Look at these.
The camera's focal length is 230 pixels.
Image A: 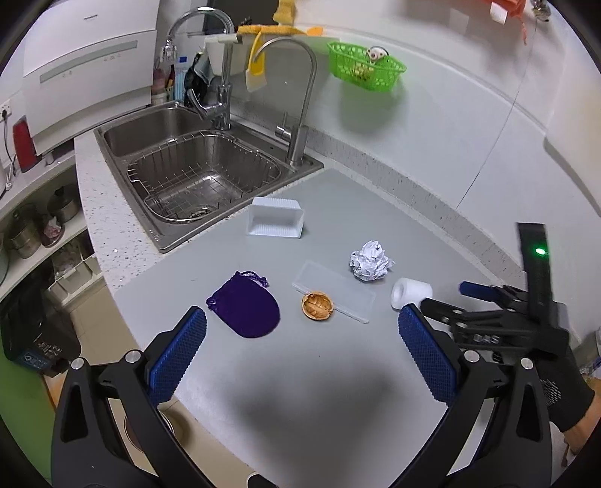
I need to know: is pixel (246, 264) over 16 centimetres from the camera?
Yes
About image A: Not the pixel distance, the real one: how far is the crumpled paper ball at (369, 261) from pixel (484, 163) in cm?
33.0
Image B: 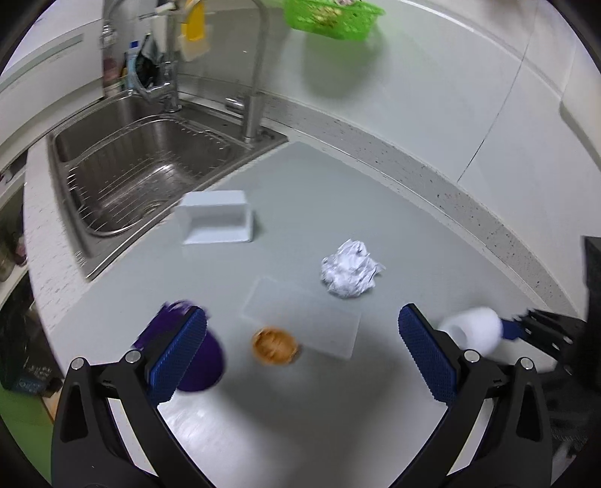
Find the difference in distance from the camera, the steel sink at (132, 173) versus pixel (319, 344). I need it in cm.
24.2
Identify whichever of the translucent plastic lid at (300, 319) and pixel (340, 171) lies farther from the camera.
pixel (340, 171)
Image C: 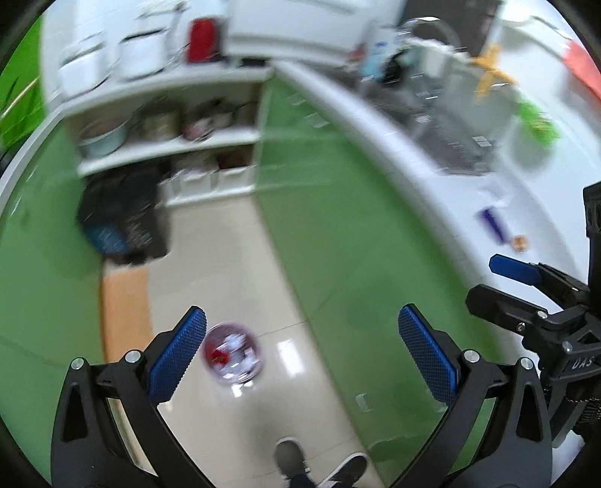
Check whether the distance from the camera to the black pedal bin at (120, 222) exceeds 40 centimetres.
Yes
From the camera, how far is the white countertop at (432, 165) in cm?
37.0
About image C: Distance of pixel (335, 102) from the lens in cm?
45.4
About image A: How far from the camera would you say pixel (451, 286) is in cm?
34.5
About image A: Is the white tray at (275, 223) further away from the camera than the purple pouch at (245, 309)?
Yes
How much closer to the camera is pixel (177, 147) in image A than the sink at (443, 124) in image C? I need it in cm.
16.2
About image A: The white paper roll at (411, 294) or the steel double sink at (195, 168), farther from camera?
steel double sink
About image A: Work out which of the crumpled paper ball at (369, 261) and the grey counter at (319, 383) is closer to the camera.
grey counter
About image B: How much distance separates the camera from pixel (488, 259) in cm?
32.3
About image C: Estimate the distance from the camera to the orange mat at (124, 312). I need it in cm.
79.7
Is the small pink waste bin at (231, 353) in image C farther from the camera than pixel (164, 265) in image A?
Yes
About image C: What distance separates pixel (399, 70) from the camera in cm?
69.7
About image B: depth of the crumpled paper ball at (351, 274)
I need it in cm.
20.0
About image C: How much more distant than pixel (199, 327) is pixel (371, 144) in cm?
28.7
